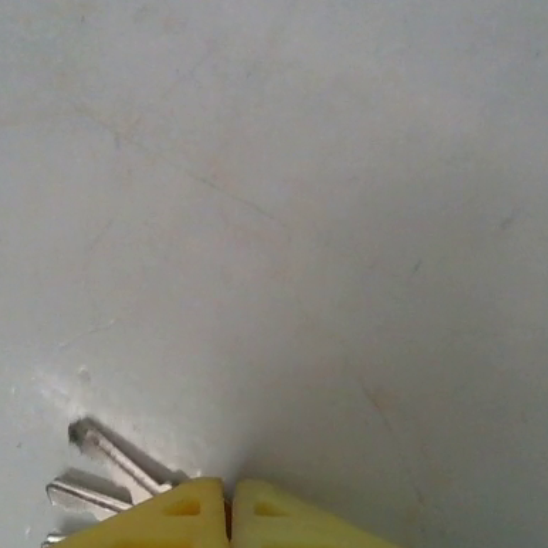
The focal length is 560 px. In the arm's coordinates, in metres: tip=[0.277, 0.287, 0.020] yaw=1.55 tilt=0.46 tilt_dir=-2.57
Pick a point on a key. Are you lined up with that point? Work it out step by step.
Key: at (118, 459)
Going straight down, the gripper lands at: (236, 498)
Gap right in the picture ≈ -0.023 m
Gap up in the picture ≈ 0.005 m
Picture right, in the arm's axes = (cos(yaw), sin(yaw)) = (cos(1.55), sin(1.55)) = (0.021, 1.000)
Picture up, in the arm's axes = (-sin(yaw), cos(yaw)) = (-1.000, 0.021)
Move = gap right × picture right + gap up × picture up = -0.023 × (0.021, 1.000) + 0.005 × (-1.000, 0.021) = (-0.005, -0.023) m
Goal = tip + move = (0.277, 0.287) + (-0.005, -0.023) = (0.272, 0.264) m
Length of the move = √((-0.005)² + (-0.023)²) = 0.024 m
Lined up (within 0.02 m)? 0.024 ≥ 0.02, so no
